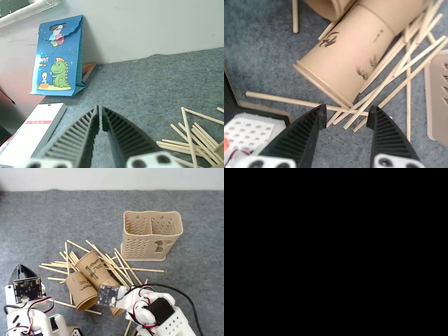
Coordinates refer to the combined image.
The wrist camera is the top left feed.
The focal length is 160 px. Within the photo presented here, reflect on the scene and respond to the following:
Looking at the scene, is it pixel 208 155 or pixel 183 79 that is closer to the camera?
pixel 208 155

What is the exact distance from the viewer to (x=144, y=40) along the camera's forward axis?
0.499 meters

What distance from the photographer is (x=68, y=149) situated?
0.084 metres

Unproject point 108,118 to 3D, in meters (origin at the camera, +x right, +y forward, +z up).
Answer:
(-0.002, 0.112, -0.024)

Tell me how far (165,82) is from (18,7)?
55.4cm

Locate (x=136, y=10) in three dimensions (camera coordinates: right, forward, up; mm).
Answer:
(73, 448, 208)

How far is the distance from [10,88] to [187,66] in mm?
897

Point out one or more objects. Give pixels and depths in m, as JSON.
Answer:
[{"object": "blue gift bag", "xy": [58, 59], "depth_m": 0.520}]

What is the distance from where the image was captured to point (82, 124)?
0.105 meters

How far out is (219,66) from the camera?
0.391m

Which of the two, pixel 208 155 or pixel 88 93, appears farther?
pixel 88 93

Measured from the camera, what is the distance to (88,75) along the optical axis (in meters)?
0.565

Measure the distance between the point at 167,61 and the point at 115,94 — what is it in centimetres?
19.3

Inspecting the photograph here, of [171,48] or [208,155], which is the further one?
[171,48]

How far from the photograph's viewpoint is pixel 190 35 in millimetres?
452

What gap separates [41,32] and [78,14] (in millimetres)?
160

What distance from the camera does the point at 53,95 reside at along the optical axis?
0.506 m

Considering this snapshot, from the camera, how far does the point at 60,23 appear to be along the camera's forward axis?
1.763ft
